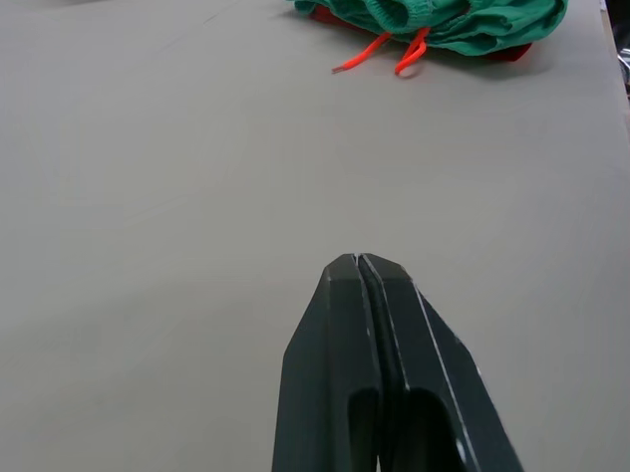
Prompt: How far does the point at (x=502, y=65) lie from the point of view of this shot?
a. 31.2 centimetres
b. 57.9 centimetres
Response: a

Prompt: how much further is the point at (x=366, y=263) than the point at (x=393, y=389) from the cam
Response: 2.5 centimetres

Prompt: What is the distance between the camera and the point at (x=374, y=343)?
a. 1.4 centimetres
b. 2.9 centimetres
c. 6.3 centimetres
d. 0.6 centimetres
Response: c

Prompt: So how far away from us is the point at (x=323, y=58) in this picture?
a. 32.5 centimetres
b. 64.7 centimetres
c. 16.4 centimetres
d. 8.2 centimetres
Response: a

Prompt: What distance is the point at (x=346, y=66) from the camera at?
a. 64.9 centimetres
b. 30.9 centimetres
c. 14.8 centimetres
Response: b

Prompt: Work out how far the point at (x=324, y=88) is from the camera's viewpoint.
a. 14.0 centimetres
b. 29.4 centimetres
Response: b

Prompt: How far does the point at (x=366, y=263) sit from the point at (x=346, y=66)?
a. 26.6 centimetres
b. 12.8 centimetres
Response: a

